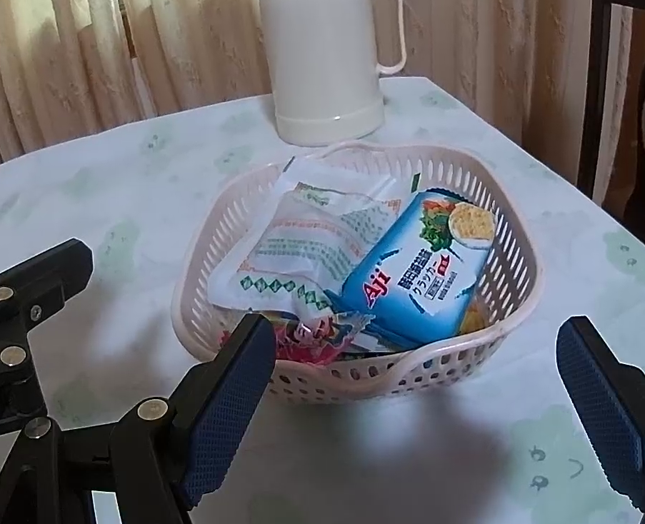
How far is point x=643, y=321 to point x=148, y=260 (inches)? about 14.2 inches
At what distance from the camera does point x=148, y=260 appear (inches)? about 13.6 inches
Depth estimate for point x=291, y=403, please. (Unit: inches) about 8.8 inches
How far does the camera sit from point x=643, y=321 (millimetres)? about 208 millimetres
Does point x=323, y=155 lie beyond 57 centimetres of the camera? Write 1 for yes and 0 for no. 0
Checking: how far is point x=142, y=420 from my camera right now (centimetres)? about 8.0 centimetres
